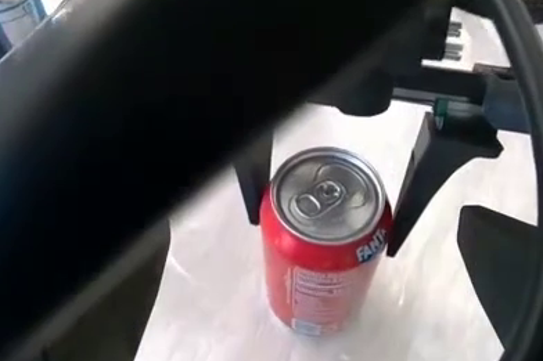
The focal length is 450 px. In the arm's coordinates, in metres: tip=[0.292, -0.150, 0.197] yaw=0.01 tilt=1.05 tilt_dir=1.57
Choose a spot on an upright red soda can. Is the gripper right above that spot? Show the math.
Upright red soda can: pixel (322, 244)
Where the gripper would land: below the picture
Error right in the picture ≈ 0.009 m
Error up in the picture ≈ 0.043 m
Picture right, in the arm's axes = (cos(yaw), sin(yaw)) = (cos(0.01), sin(0.01)) = (1.000, 0.010)
Picture up, in the arm's axes = (-sin(yaw), cos(yaw)) = (-0.010, 1.000)
Move = error right * picture right + error up * picture up = 0.009 * (1.000, 0.010) + 0.043 * (-0.010, 1.000) = (0.009, 0.043) m
Goal = tip + move = (0.292, -0.150) + (0.009, 0.043) = (0.301, -0.107) m
Distance to move = sqrt(0.009^2 + 0.043^2) = 0.044 m
Lined up (within 0.02 m)? 0.044 >= 0.02, so no
